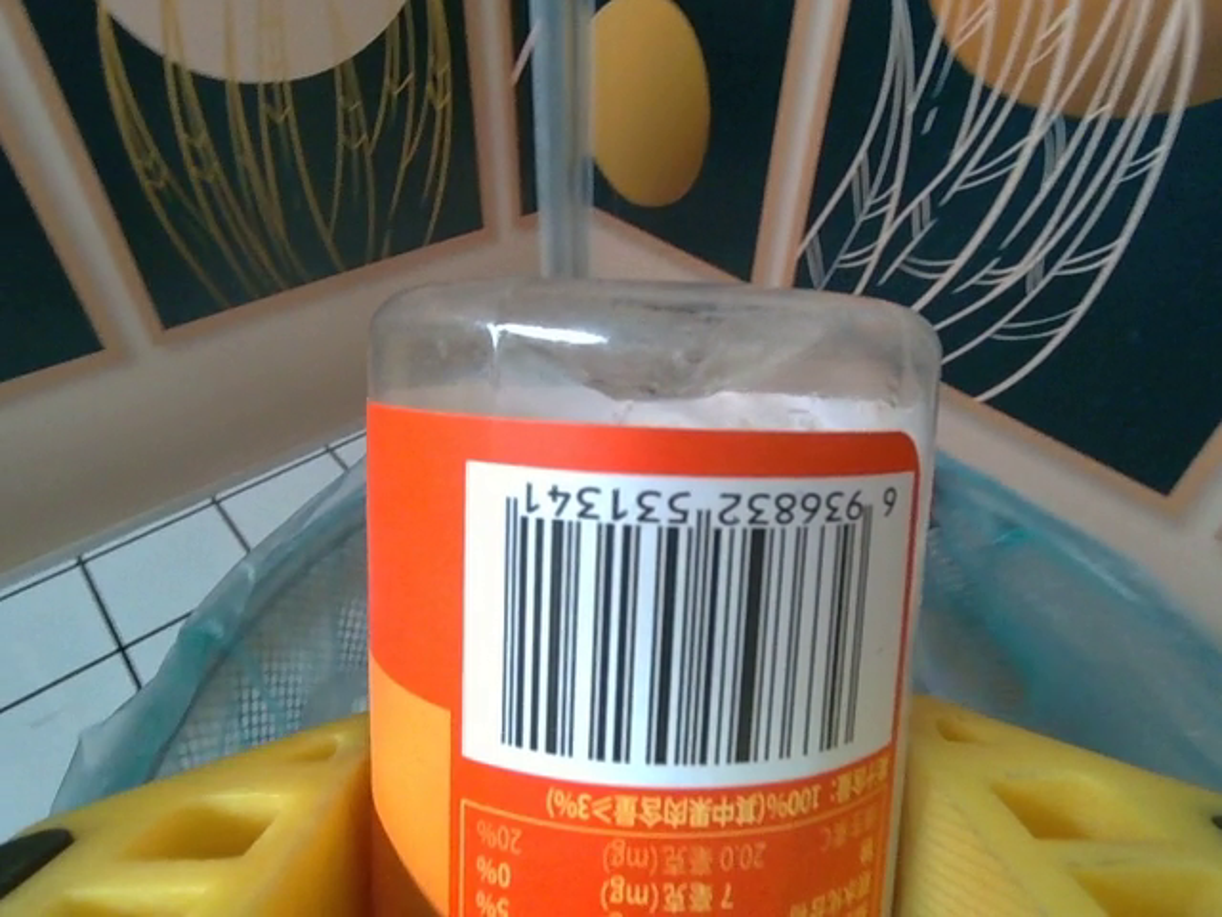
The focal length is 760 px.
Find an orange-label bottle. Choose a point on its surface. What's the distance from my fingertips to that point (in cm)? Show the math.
Where the fingertips would meet: pixel (627, 745), depth ≈ 9.3 cm
Orange-label bottle: pixel (638, 631), depth ≈ 5.8 cm
Ahead = object depth - fingertip depth = 5.8 - 9.3 = -3.5 cm
Right of the fingertips ≈ 0.0 cm
Down from the fingertips ≈ -2.2 cm
Distance = sqrt(ahead^2 + right^2 + down^2) = sqrt((-3.5)^2 + 0.0^2 + (-2.2)^2) = 4.1 cm
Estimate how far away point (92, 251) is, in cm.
53.7
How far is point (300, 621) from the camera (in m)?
0.198
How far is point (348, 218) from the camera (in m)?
0.654
